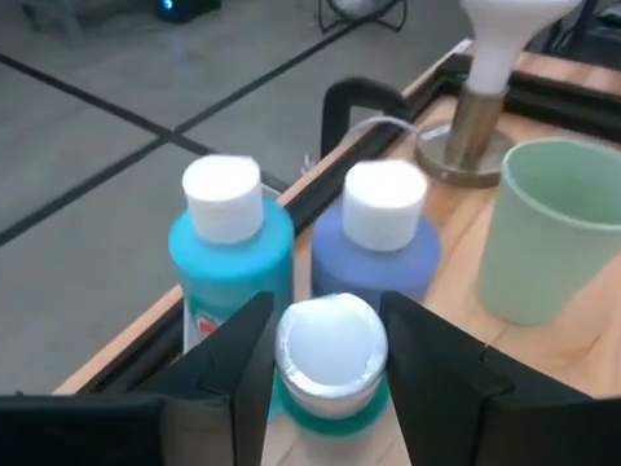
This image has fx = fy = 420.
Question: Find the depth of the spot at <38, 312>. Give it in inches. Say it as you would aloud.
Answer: Fifty-two inches

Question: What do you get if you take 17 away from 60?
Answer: You get 43.

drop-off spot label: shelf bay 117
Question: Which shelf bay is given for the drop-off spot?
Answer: Shelf bay 117.

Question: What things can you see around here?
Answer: I can see some bottles with white caps, a pale green cup, a white object on a metal base, a tabletop and a grey floor with dark lines.

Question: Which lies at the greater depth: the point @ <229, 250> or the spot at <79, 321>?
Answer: The spot at <79, 321>

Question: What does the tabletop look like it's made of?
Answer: It looks like it's made of wood.

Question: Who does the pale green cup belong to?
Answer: The photo can't tell me who owns the cup.

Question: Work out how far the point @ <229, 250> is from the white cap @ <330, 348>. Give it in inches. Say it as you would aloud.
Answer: Three inches

